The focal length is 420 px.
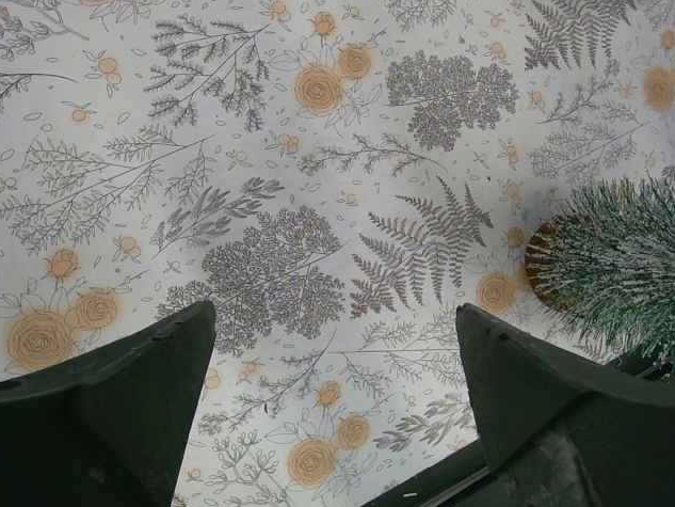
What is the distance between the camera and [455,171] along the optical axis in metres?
0.371

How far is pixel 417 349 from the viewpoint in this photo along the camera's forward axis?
358 millimetres

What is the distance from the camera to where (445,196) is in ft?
1.207

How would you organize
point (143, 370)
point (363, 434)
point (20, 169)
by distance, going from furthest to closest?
point (363, 434) → point (20, 169) → point (143, 370)

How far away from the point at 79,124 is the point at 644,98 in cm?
52.5

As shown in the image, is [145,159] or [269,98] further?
[269,98]

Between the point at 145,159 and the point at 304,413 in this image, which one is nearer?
the point at 145,159

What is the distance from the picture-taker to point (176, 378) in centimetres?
11.4

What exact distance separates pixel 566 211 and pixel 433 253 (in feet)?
0.485

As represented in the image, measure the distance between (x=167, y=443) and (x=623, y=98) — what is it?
19.83 inches

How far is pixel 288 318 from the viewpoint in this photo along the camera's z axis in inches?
13.04

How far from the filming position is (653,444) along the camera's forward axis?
5.6cm

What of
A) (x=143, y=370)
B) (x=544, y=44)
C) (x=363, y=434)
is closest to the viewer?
(x=143, y=370)

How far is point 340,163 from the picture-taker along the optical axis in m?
0.345

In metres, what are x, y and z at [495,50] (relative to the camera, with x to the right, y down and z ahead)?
(0.146, -0.188, 0.384)

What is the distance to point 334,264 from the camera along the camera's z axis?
0.341 meters

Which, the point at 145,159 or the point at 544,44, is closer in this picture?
the point at 145,159

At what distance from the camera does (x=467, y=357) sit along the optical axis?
136mm

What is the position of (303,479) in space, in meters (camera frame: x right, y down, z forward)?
(-0.027, 0.182, 0.331)

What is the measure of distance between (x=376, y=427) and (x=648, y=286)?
0.225 meters

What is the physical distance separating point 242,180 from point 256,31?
0.120 m

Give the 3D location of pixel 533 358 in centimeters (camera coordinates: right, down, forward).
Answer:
(4.4, 2.3, 9.2)

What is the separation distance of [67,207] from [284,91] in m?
0.183
